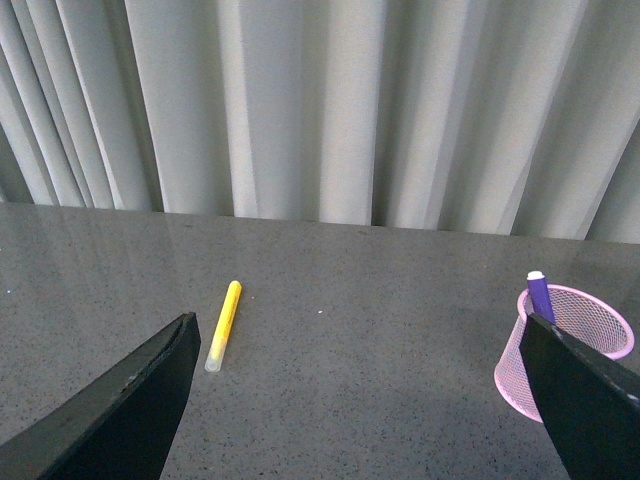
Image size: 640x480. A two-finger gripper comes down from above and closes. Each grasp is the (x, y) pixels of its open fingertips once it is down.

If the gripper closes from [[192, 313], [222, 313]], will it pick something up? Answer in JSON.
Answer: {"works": false, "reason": "finger_hits_object"}

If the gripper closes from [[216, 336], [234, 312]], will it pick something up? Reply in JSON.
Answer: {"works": false, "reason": "too_narrow"}

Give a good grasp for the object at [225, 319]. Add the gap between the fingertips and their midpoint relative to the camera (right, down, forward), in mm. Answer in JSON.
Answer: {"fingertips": [[210, 323], [241, 324]], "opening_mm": 35, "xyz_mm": [-107, 88, 453]}

